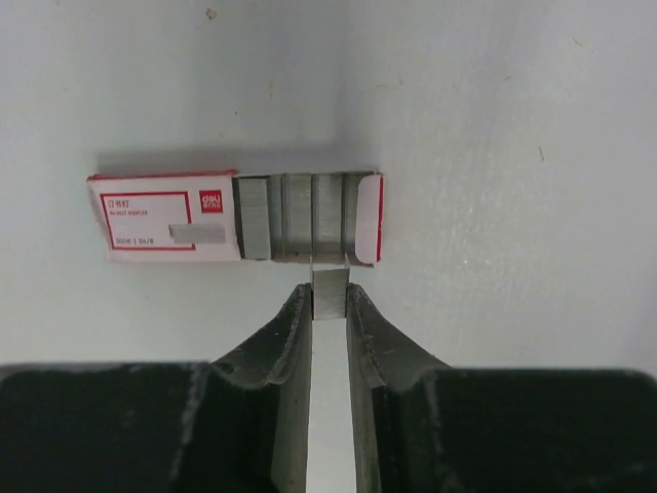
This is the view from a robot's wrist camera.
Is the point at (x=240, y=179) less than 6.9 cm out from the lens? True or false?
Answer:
False
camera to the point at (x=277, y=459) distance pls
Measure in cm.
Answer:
6.4 cm or so.
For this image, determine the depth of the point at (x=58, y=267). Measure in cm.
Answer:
Depth: 20.0 cm.
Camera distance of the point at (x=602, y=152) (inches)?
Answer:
6.1 in from the camera.
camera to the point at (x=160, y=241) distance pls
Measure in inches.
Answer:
It's 6.9 in away.
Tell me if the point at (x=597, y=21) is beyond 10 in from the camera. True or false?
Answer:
False
